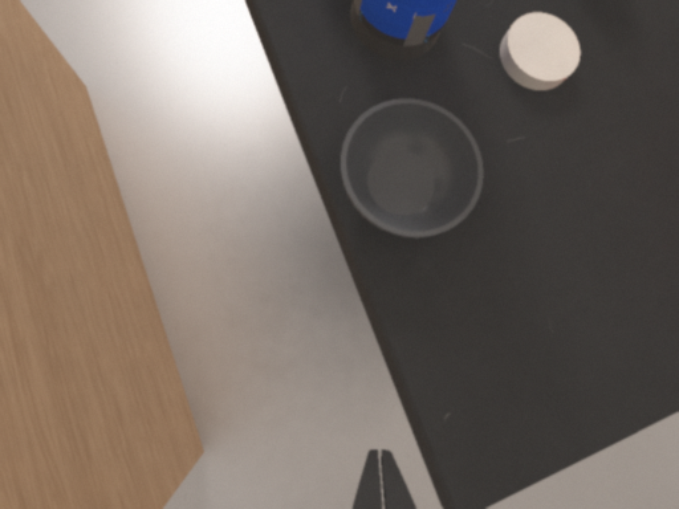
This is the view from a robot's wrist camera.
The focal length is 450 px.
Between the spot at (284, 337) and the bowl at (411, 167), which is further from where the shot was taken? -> spot at (284, 337)
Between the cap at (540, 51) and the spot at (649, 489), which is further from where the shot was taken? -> spot at (649, 489)
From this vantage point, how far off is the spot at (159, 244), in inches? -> 35.8
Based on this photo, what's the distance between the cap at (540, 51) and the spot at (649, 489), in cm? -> 102.9
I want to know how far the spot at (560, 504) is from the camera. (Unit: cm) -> 90.7
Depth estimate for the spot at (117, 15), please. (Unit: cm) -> 99.5
